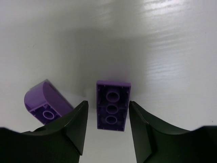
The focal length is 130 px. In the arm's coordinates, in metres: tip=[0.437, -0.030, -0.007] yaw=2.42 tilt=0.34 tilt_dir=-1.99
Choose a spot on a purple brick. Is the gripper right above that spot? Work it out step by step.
Purple brick: at (113, 102)
Going straight down, the gripper lands at: (108, 102)
Gap right in the image ≈ 0.006 m
Gap up in the image ≈ 0.008 m
Image right, in the arm's axes = (cos(yaw), sin(yaw)) = (cos(2.42), sin(2.42)) = (-0.751, 0.661)
Image up, in the arm's axes = (-sin(yaw), cos(yaw)) = (-0.661, -0.751)
Move = gap right × image right + gap up × image up = 0.006 × (-0.751, 0.661) + 0.008 × (-0.661, -0.751) = (-0.010, -0.002) m
New position = tip + move = (0.437, -0.030) + (-0.010, -0.002) = (0.427, -0.032) m
Length of the move = √((-0.010)² + (-0.002)²) = 0.010 m
Lined up (within 0.02 m)? 0.010 < 0.02, so yes
